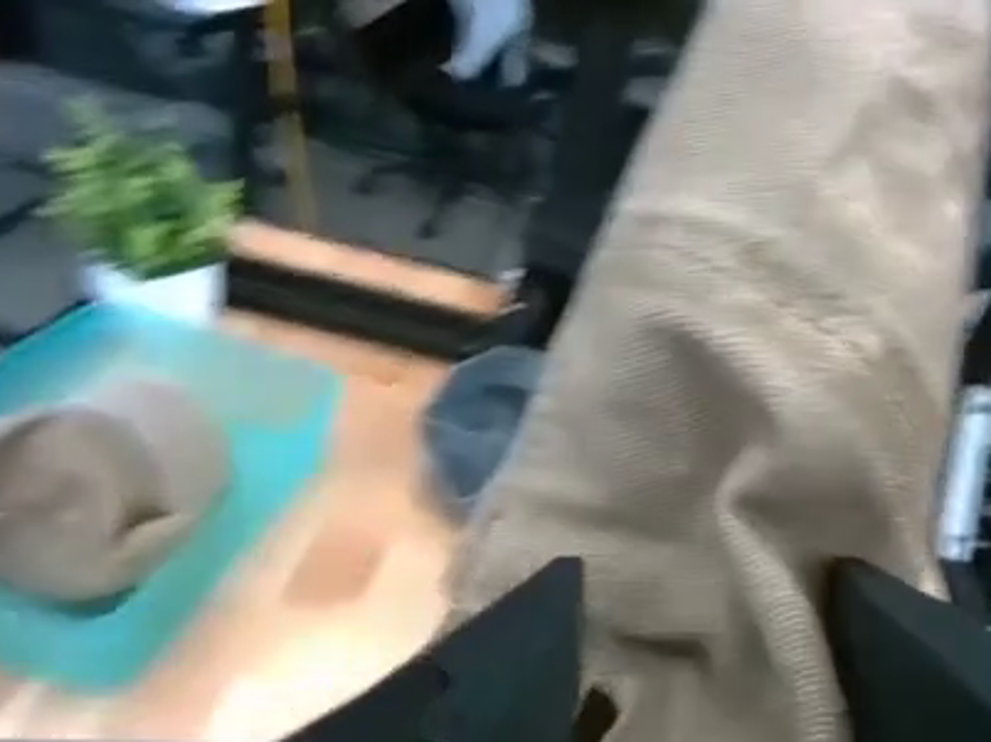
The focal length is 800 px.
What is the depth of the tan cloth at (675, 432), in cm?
12.1
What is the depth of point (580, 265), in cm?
65.5
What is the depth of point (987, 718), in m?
0.064
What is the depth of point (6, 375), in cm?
49.7
